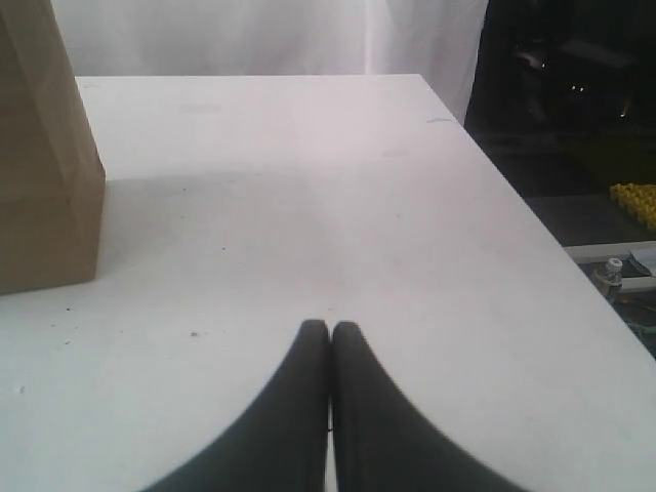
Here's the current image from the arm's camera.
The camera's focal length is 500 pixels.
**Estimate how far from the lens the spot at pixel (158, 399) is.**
0.280 m

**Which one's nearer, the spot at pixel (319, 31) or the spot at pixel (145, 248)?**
the spot at pixel (145, 248)

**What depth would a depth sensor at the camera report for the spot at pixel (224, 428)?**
0.268 m

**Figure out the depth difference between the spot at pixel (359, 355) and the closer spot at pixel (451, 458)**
0.031 m

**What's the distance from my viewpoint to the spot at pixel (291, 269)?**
0.372 m

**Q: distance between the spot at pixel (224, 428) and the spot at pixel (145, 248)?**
0.166 m

